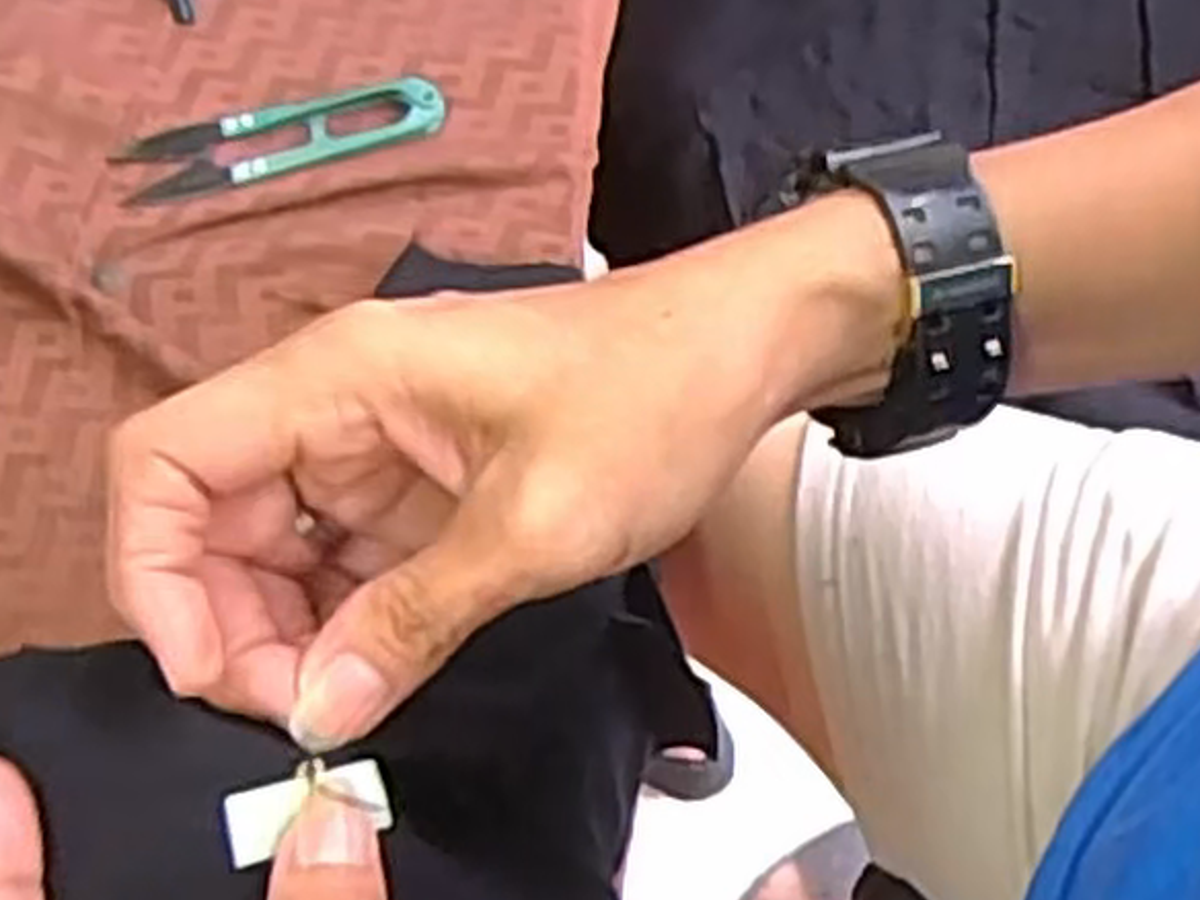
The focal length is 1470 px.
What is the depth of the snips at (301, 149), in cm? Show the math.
Endpoints: (124, 171), (445, 94)
Physical span: about 10.5 cm
Span in the image = sqrt((445 - 124)^2 + (171 - 94)^2) = 330 px
Distance from the camera = focal length * physical span / span in the image = 1470 * 10.5 / 330 = 46.8 cm
